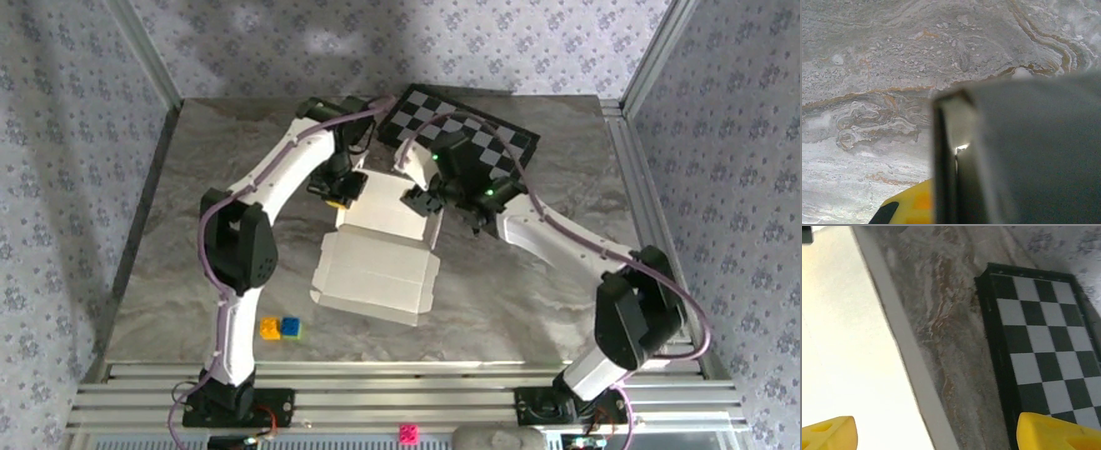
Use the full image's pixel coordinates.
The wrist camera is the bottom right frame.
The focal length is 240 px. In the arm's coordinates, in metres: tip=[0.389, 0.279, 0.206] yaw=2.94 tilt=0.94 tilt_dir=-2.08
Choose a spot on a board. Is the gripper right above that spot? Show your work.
Board: pixel (1044, 341)
Spot straight below the gripper: (869, 440)
Offset right in the picture ~ 0.221 m
Offset up in the picture ~ 0.124 m
Picture right, in the arm's axes = (cos(yaw), sin(yaw)) = (cos(2.94), sin(2.94)) = (-0.980, 0.200)
Picture up, in the arm's axes = (-sin(yaw), cos(yaw)) = (-0.200, -0.980)
Move = offset right * picture right + offset up * picture up = 0.221 * (-0.980, 0.200) + 0.124 * (-0.200, -0.980) = (-0.241, -0.077) m
New position = tip + move = (0.389, 0.279) + (-0.241, -0.077) = (0.148, 0.202) m
Length of the move = sqrt((-0.241)**2 + (-0.077)**2) = 0.253 m
Lined up (within 0.02 m)? 0.253 >= 0.02, so no
